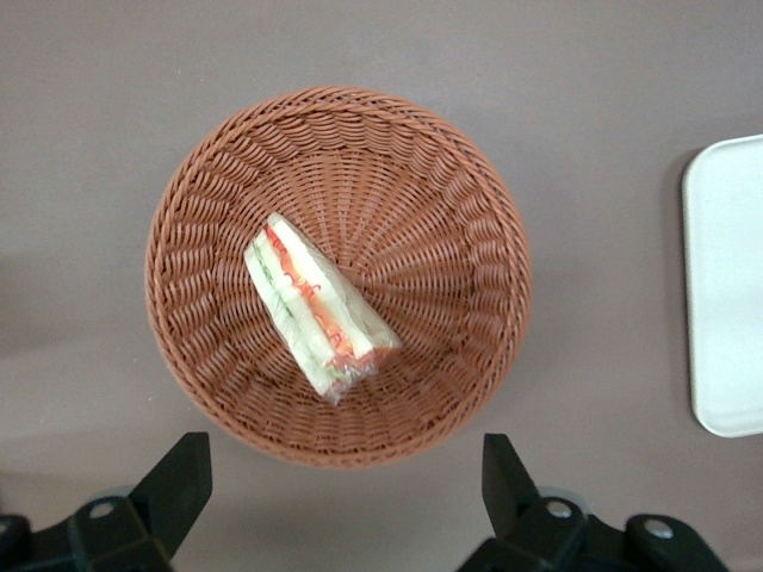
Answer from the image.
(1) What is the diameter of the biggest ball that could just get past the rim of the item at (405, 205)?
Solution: ~271 millimetres
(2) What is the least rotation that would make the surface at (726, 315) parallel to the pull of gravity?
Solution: ~90°
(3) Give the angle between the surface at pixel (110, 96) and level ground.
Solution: ~0°
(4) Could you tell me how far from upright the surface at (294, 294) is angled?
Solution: ~47°
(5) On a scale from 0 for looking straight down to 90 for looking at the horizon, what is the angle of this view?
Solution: ~10°
